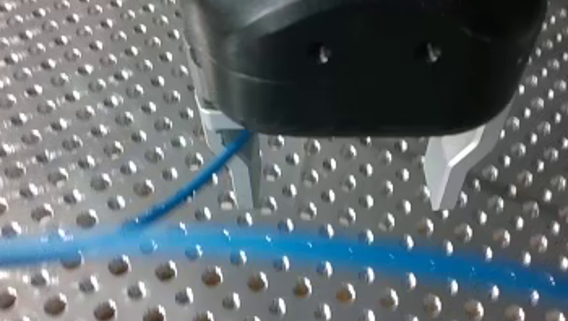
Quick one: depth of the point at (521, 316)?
224 millimeters
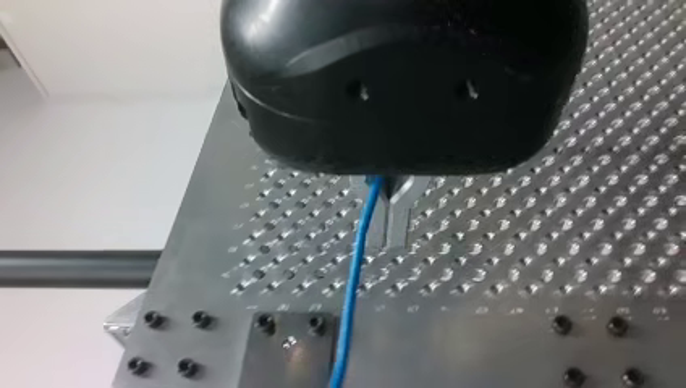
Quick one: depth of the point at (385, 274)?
315 millimeters
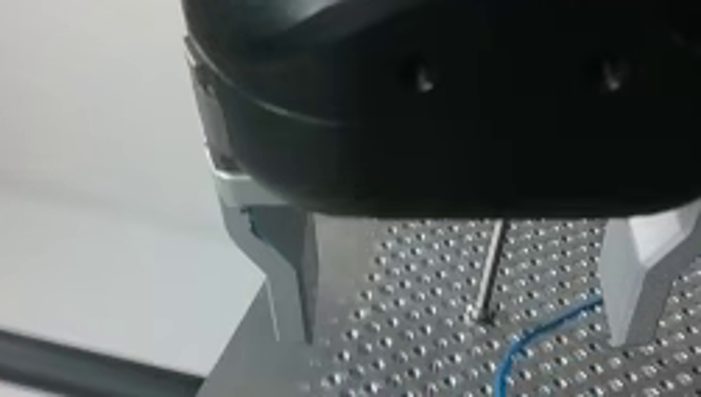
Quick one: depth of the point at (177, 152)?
1685 millimeters
